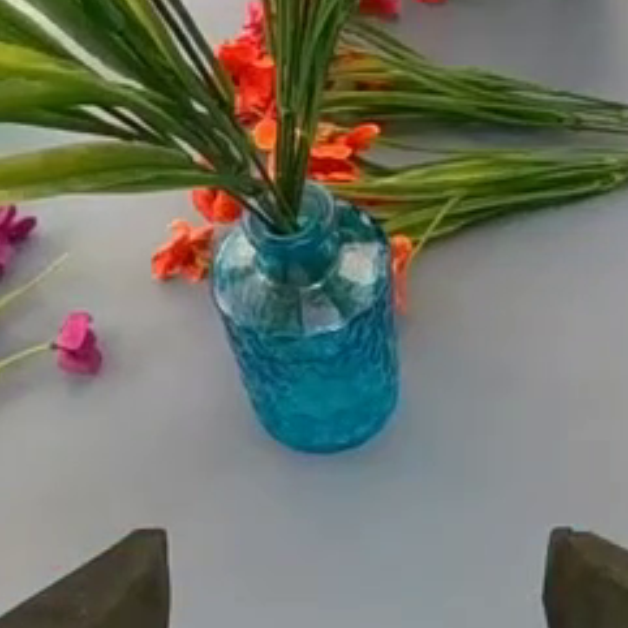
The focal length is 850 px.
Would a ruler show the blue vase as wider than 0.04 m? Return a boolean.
true
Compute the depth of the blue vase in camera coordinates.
Looking through the camera, the blue vase is about 0.275 m away.
